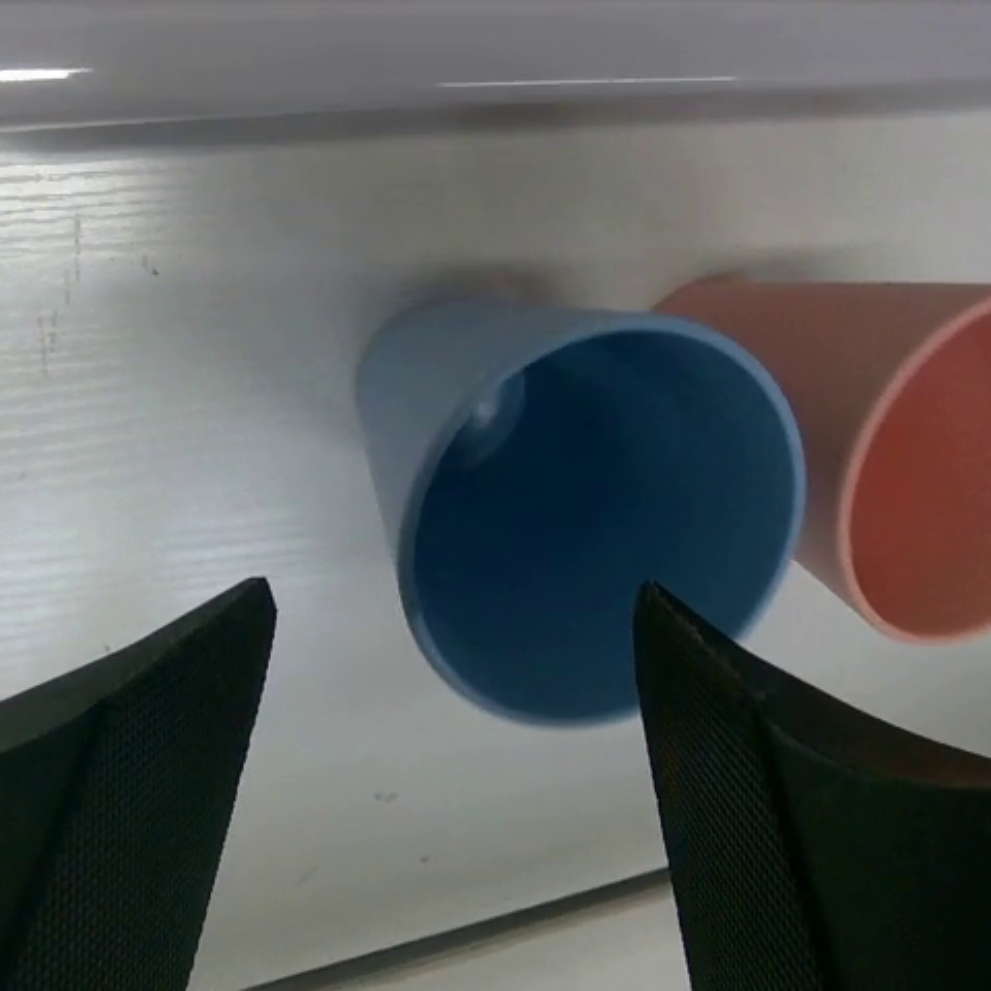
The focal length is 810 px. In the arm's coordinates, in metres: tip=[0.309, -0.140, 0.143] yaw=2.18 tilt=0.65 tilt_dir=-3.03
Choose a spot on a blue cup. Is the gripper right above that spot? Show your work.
Blue cup: at (566, 455)
Spot straight below the gripper: (330, 437)
Gap right in the image ~ 0.066 m
Gap up in the image ~ -0.001 m
Image right, in the arm's axes = (cos(yaw), sin(yaw)) = (cos(2.18), sin(2.18)) = (-0.572, 0.820)
Image up, in the arm's axes = (-sin(yaw), cos(yaw)) = (-0.820, -0.572)
Move = gap right * image right + gap up * image up = 0.066 * (-0.572, 0.820) + (-0.001) * (-0.820, -0.572) = (-0.037, 0.055) m
Target = tip + move = (0.309, -0.140) + (-0.037, 0.055) = (0.272, -0.085) m
Distance to move = sqrt((-0.037)**2 + 0.055**2) = 0.066 m
Lined up (within 0.02 m)? 0.066 >= 0.02, so no
